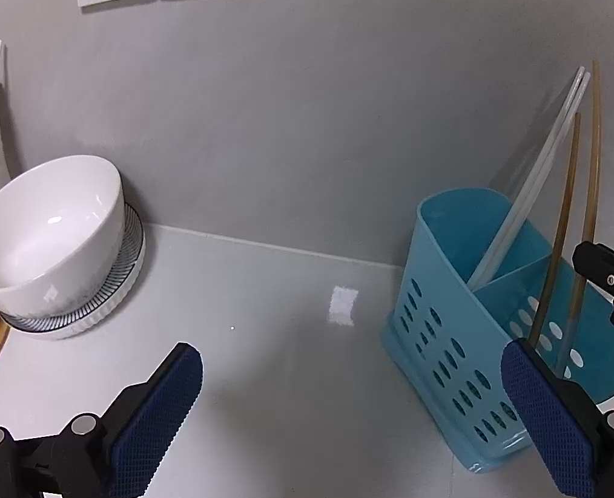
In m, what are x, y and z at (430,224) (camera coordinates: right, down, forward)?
(0.078, -0.016, 0.229)

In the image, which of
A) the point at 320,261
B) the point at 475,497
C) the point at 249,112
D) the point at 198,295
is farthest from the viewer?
the point at 320,261

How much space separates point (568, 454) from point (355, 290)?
27.4cm

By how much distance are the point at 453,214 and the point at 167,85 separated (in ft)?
0.79

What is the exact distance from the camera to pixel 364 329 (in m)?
0.30

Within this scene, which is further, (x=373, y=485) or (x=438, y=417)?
(x=438, y=417)

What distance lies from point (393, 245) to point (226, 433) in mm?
214

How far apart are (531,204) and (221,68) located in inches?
9.32

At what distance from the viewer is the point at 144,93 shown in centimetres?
27.2

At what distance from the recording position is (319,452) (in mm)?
230

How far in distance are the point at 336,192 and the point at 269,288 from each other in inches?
4.06

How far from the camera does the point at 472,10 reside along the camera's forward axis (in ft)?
0.60

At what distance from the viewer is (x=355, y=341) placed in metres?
0.29

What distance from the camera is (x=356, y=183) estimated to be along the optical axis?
295 mm

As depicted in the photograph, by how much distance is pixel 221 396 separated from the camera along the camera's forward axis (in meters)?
0.26

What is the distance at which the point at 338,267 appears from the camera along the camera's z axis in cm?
35.0

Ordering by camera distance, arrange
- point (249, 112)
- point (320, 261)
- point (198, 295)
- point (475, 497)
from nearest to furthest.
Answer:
point (475, 497) → point (249, 112) → point (198, 295) → point (320, 261)

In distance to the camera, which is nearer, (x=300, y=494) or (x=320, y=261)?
(x=300, y=494)

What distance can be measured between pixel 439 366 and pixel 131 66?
32.4cm

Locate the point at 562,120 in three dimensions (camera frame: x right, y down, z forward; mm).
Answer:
(166, -86, 192)

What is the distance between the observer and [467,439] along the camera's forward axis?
21.0 centimetres

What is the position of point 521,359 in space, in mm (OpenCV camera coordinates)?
(59, 31, 89)

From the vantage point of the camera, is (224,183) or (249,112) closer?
(249,112)
